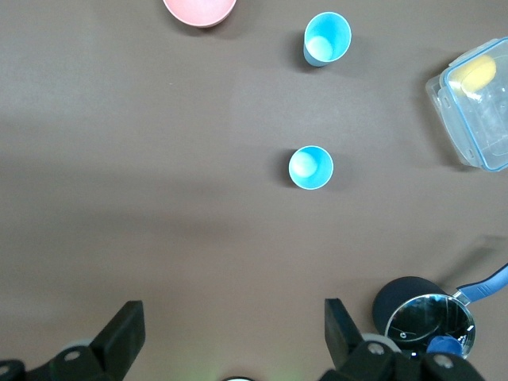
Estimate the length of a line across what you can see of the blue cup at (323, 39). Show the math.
Actual size ~ 8.4 cm
Endpoints: (304, 39), (350, 39)
Apparent size = 350 - 304 = 46 px
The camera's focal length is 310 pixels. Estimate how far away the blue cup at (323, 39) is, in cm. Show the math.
Depth = focal length * actual size / apparent size = 310 * 8.4 / 46 = 56.6 cm
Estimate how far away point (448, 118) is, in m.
0.557
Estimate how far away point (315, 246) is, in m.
0.641
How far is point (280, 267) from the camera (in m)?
0.650
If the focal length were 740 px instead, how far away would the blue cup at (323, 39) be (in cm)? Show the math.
Depth = focal length * actual size / apparent size = 740 * 8.4 / 46 = 135.1 cm
